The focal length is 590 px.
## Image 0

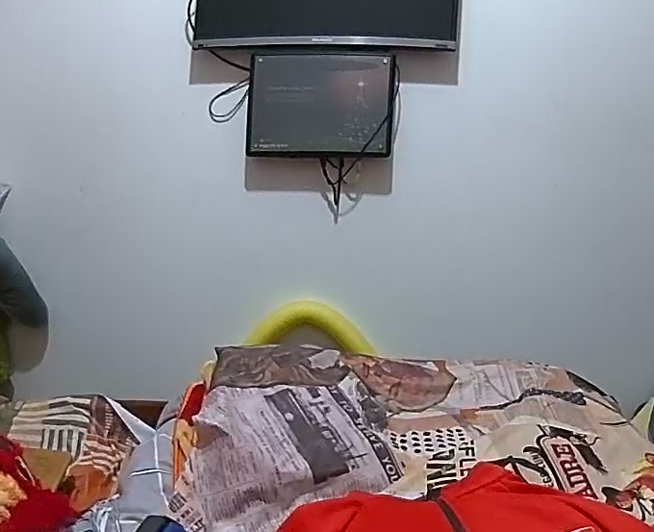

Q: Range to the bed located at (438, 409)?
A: The estimated depth of the bed located at (438, 409) from the camera is 0.93 m.
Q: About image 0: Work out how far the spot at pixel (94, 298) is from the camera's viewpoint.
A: Along the camera's viewing axis, the spot at pixel (94, 298) is 1.77 m out.
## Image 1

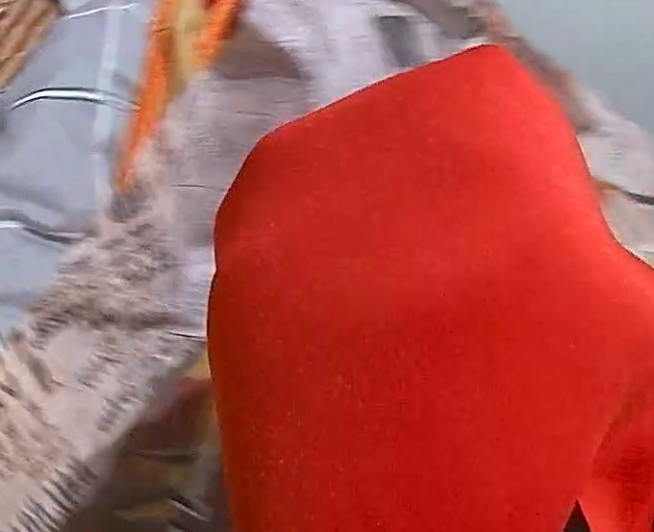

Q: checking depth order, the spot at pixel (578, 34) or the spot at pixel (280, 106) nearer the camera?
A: Out of the spot at pixel (578, 34) and the spot at pixel (280, 106), closest to the camera is the spot at pixel (280, 106).
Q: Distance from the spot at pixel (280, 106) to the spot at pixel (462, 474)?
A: A string stretched from the spot at pixel (462, 474) to the spot at pixel (280, 106) would measure 0.27 m.
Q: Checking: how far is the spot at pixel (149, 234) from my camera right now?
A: From the lens, the spot at pixel (149, 234) is about 0.32 m away.
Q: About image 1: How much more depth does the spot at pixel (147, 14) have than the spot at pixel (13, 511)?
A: The depth offset of the spot at pixel (147, 14) relative to the spot at pixel (13, 511) is 0.12 m.
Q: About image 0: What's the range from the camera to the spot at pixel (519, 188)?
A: Judging by eye, the spot at pixel (519, 188) is 1.66 m from the camera.
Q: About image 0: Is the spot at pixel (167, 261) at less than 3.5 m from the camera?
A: Yes
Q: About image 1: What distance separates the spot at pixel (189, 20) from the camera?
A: Measured from the camera, the spot at pixel (189, 20) is 0.33 m away.
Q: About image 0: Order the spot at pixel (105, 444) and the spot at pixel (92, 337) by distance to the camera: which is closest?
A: From the camera's viewpoint, the closer of the spot at pixel (105, 444) and the spot at pixel (92, 337) is the spot at pixel (105, 444).
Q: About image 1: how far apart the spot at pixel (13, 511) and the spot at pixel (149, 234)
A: distance from the spot at pixel (13, 511) to the spot at pixel (149, 234) is roughly 0.16 m
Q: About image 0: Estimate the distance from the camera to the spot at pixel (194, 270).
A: The spot at pixel (194, 270) lies at roughly 1.74 m from the camera.
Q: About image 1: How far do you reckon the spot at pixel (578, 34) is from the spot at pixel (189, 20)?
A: A string stretched from the spot at pixel (578, 34) to the spot at pixel (189, 20) would measure 1.20 m.
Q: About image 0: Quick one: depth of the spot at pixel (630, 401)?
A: The scene depth at the spot at pixel (630, 401) is 1.73 m.
